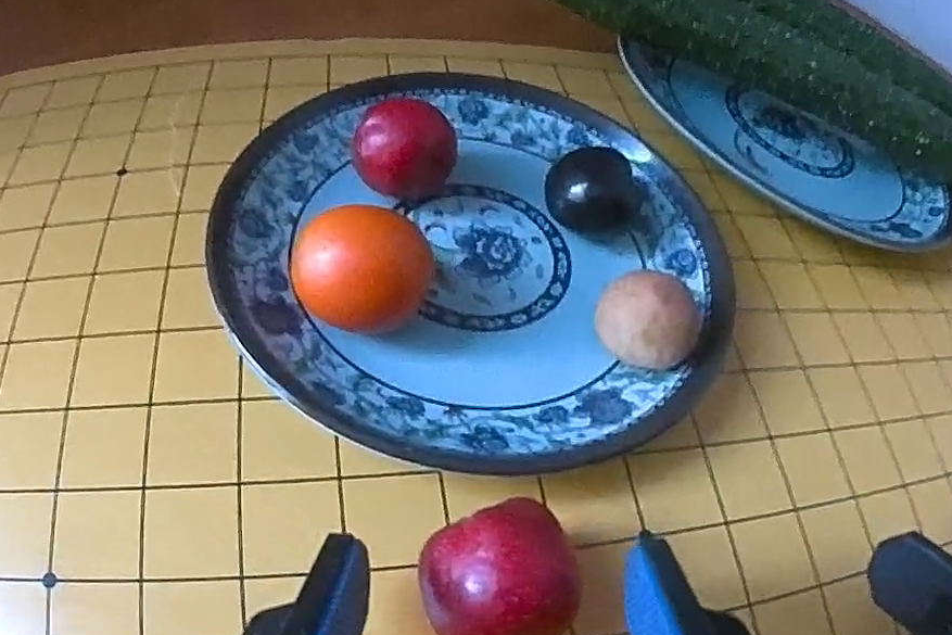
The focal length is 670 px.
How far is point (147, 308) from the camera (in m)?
0.16
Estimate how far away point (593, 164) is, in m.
0.18
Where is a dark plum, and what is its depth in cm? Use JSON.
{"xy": [593, 190], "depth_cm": 18.2}
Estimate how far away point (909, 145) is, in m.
0.23
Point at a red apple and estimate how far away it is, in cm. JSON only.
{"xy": [498, 579], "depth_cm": 11.5}
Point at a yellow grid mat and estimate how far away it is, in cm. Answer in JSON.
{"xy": [87, 402], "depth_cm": 14.6}
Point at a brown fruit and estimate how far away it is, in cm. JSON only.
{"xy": [647, 318], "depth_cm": 15.7}
